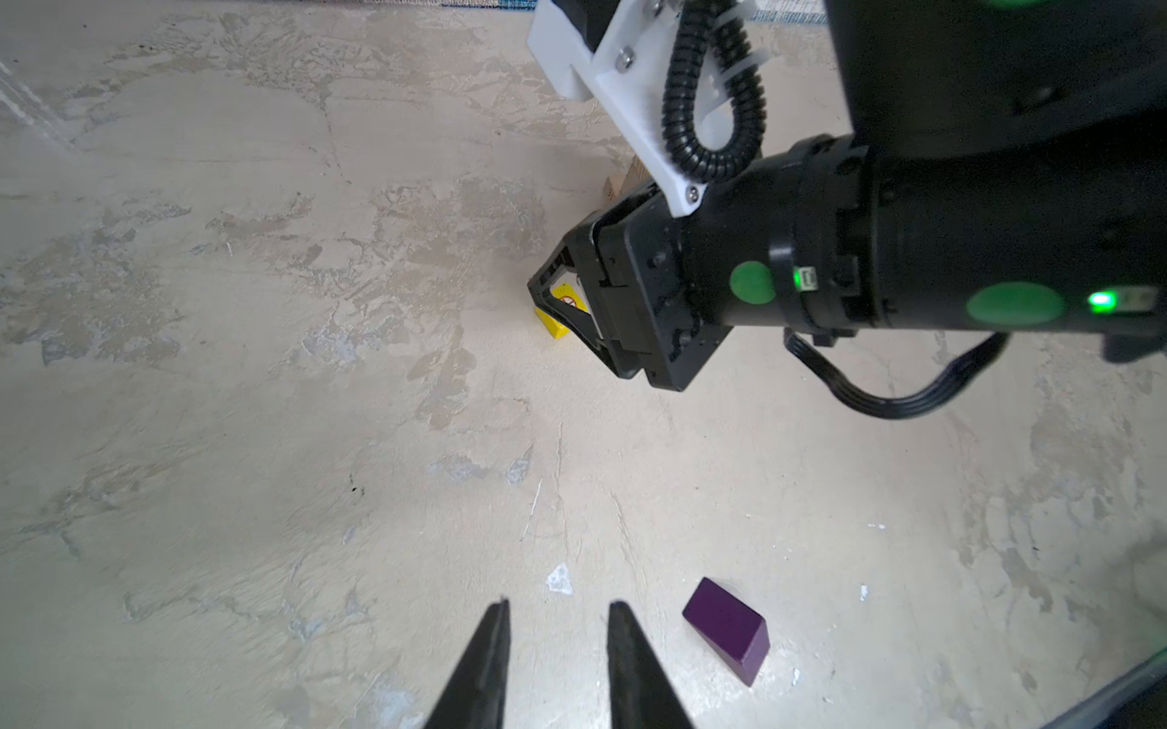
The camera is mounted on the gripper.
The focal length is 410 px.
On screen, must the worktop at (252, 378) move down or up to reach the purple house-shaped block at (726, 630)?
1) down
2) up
1
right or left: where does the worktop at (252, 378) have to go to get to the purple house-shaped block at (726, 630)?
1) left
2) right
2
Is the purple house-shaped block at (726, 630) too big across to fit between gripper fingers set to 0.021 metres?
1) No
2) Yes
2
